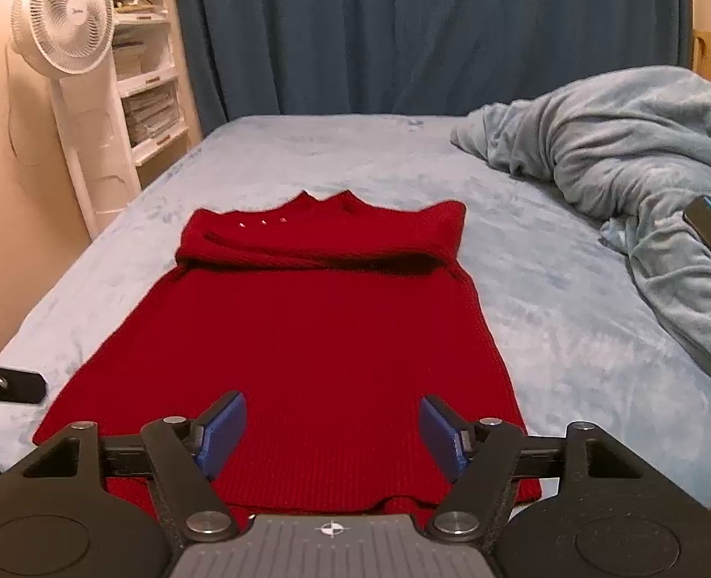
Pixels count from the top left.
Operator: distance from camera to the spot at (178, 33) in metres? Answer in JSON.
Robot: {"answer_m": 1.32}
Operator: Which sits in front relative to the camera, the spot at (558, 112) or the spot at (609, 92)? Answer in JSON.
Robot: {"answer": "spot at (609, 92)"}
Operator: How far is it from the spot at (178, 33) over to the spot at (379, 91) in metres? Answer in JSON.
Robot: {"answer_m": 0.83}
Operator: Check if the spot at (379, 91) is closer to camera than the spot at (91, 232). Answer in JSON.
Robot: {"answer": false}
